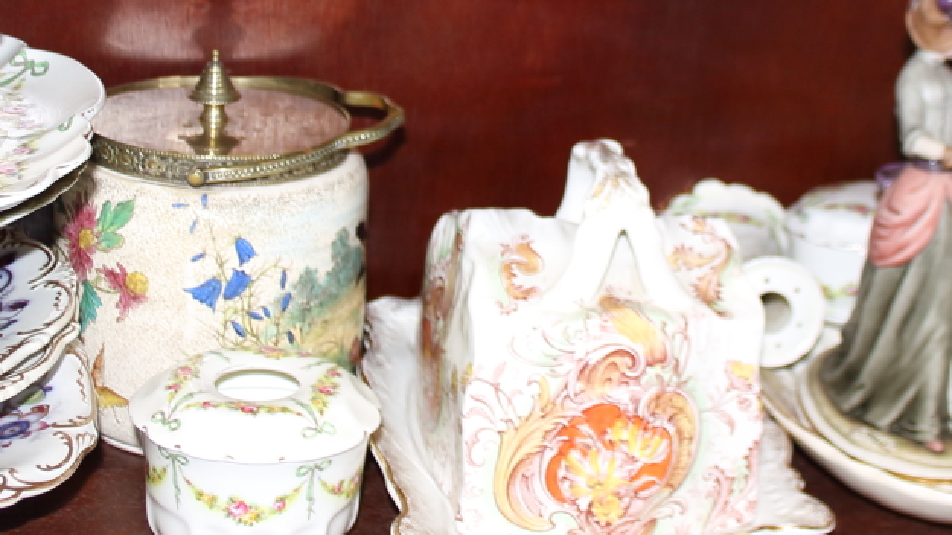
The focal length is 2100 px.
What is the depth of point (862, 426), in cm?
86.9
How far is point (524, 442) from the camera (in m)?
0.779
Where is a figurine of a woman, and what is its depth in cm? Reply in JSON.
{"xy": [919, 237], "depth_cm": 84.7}
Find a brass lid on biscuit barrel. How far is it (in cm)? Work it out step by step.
Location: (233, 127)
Endpoints: (96, 131), (404, 119)
Size in the image = √((404 − 96)² + (131 − 119)²) = 308 px
Actual size ≈ 12.7 cm
Distance = focal length × actual size ÷ size in the image = 2100 × 12.7 ÷ 308 = 86.6 cm
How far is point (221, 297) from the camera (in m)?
0.840
